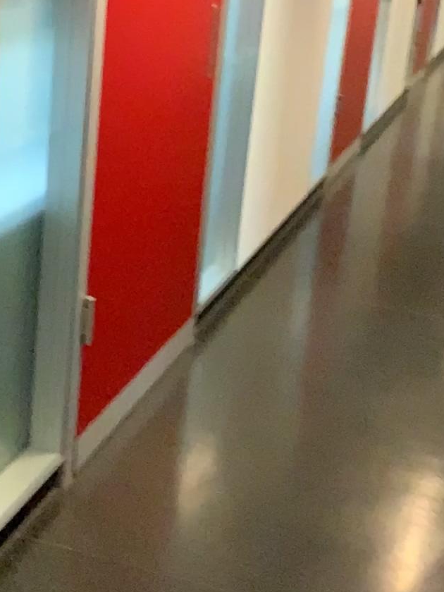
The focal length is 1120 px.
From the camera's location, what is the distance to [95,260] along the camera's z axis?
9.12 feet

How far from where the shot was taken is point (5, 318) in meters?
2.56

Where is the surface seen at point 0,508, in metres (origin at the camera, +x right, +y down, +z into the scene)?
(-0.50, 0.48, 2.60)

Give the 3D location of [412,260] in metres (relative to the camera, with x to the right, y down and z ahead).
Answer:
(0.84, -0.16, 4.94)

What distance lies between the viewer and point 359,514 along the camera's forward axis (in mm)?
2886

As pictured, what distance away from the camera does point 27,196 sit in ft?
8.35

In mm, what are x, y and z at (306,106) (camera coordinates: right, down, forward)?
(369, -822, 4835)

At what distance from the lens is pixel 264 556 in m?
2.68

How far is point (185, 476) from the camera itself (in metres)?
2.98

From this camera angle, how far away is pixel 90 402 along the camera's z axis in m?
3.00

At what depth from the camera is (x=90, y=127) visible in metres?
2.57

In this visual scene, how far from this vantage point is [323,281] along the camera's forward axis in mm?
4486
